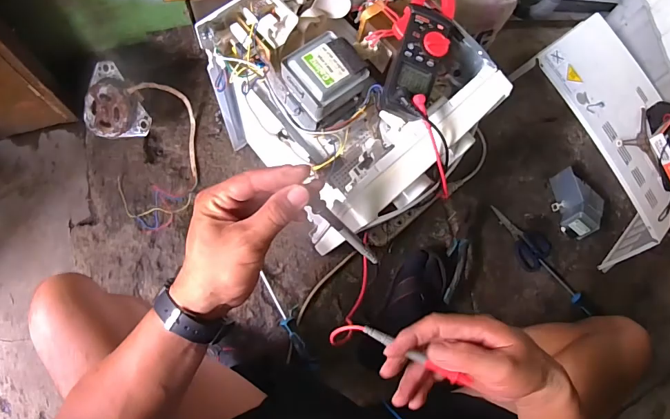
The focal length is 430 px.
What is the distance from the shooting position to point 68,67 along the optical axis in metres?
0.864

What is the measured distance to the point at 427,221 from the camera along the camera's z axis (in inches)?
35.21

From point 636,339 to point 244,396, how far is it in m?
0.552

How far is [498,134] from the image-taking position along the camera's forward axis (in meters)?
0.942

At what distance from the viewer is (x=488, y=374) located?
305 mm

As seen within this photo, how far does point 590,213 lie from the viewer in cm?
82.7

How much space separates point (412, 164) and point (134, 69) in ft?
2.371

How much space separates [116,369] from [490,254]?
772 millimetres

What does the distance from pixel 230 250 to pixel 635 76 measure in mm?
907

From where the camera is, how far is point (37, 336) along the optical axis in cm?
37.0

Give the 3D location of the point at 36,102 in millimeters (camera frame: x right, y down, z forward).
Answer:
(-616, -194, 698)

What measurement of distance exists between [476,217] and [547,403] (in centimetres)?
59.2

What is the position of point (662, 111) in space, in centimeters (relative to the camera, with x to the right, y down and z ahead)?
(70.6, -17.4, 69.6)

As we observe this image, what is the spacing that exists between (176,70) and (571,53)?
83.7 centimetres

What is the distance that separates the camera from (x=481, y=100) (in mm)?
438

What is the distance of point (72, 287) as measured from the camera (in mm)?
401

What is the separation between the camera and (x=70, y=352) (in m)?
0.366

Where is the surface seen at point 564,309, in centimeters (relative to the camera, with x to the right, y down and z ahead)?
(53.3, 25.3, 87.6)
